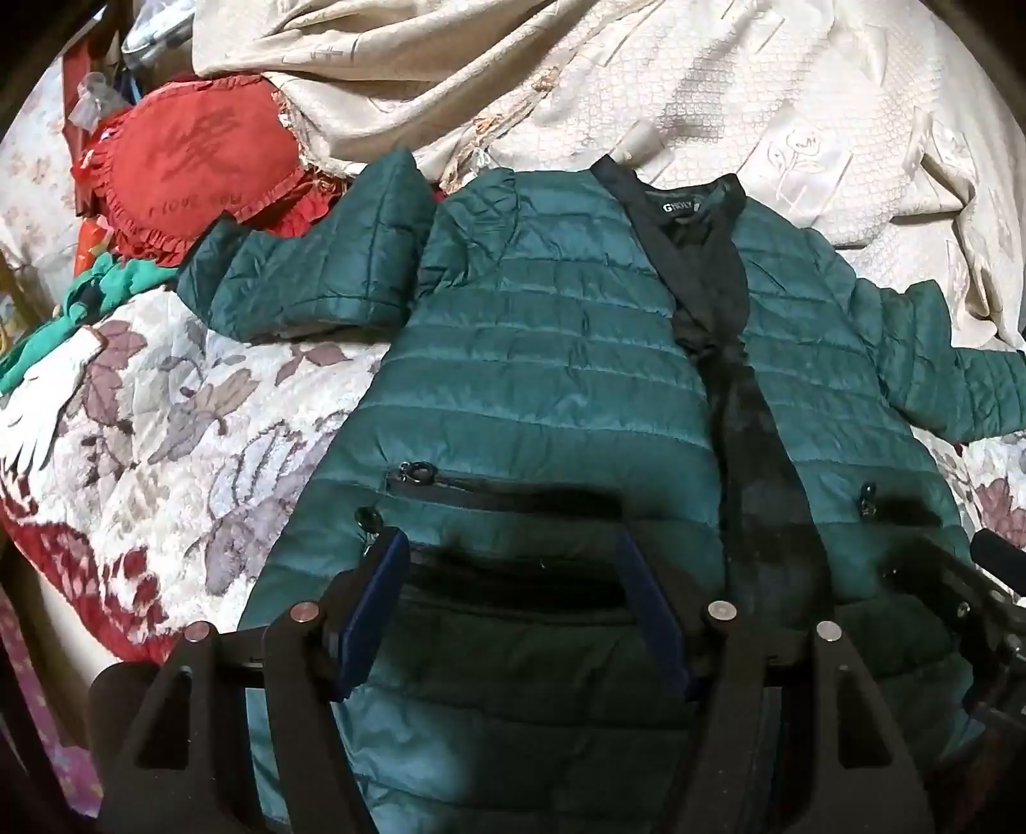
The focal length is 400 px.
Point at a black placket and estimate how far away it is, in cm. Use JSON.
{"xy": [778, 568], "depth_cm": 14.6}
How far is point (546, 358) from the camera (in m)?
0.24
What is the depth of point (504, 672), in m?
0.12
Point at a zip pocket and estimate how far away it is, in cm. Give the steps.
Position in the image: (422, 482)
Edges: (386, 476), (621, 512)
Size in the image = sqrt((621 - 386)**2 + (512 - 476)**2) = 238 px
True size ~ 11.2 cm
Depth = focal length * true size / size in the image = 400 * 11.2 / 238 = 18.8 cm
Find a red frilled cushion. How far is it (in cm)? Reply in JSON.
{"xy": [251, 178], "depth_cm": 32.8}
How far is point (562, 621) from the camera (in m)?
0.14
